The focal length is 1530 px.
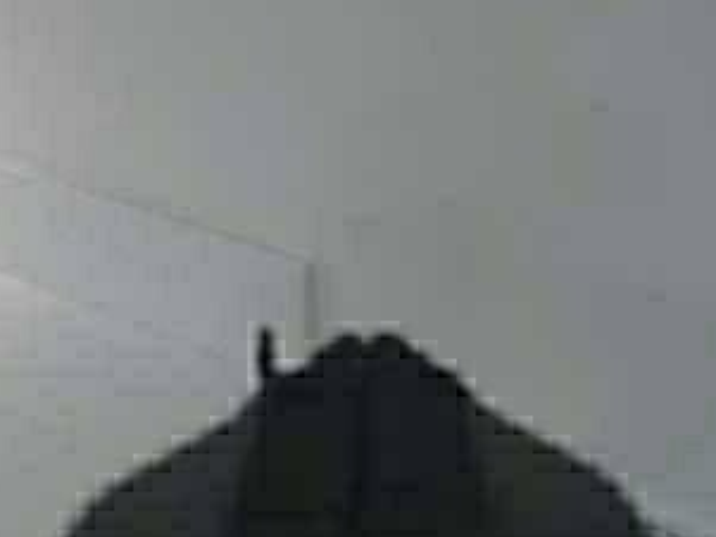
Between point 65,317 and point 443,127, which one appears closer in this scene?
point 443,127

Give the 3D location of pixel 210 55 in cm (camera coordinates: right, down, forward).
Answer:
(-9.8, -14.2, 102.7)

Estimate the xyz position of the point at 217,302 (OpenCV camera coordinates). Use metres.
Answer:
(-0.100, 0.025, 1.105)

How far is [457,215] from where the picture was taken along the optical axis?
942mm

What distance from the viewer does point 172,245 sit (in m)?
1.115

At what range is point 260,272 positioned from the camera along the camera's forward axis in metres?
1.067

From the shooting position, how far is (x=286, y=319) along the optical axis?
41.93 inches

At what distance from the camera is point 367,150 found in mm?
969

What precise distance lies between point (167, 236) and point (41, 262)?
15.5cm

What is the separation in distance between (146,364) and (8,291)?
0.174 meters

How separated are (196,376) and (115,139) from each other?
0.597ft

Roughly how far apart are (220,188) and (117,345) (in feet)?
0.566

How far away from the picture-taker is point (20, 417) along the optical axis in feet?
3.515

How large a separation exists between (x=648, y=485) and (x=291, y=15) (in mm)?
368

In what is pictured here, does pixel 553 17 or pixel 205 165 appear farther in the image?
pixel 205 165

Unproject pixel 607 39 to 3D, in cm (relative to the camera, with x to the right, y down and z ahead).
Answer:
(13.7, -12.6, 83.6)

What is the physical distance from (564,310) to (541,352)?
37 mm

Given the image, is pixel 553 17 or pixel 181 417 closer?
pixel 553 17

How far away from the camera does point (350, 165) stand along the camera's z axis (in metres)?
0.983

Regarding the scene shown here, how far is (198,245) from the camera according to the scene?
1098 mm

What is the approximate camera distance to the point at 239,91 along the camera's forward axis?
102.1cm
